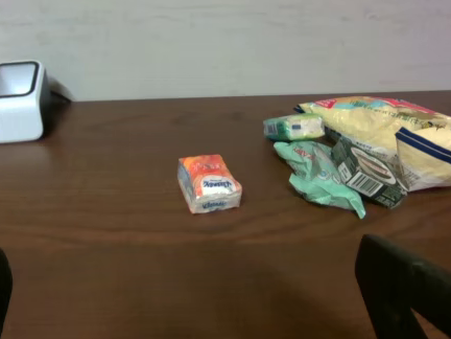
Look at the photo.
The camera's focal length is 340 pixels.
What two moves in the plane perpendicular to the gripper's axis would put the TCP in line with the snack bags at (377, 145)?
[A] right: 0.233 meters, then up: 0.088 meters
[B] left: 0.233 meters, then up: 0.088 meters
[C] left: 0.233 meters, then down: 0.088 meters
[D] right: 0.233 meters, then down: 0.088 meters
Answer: D
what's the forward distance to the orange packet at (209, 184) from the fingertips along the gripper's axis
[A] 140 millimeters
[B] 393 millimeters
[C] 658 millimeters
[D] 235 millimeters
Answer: D
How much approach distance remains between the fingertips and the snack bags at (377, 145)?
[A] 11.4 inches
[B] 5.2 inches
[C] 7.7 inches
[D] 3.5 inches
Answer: A
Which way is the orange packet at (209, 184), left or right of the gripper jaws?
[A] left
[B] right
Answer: B
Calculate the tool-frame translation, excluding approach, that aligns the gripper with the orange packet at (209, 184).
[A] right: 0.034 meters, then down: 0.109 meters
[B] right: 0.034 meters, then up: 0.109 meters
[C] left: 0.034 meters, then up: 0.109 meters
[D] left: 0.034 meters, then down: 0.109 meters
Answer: A
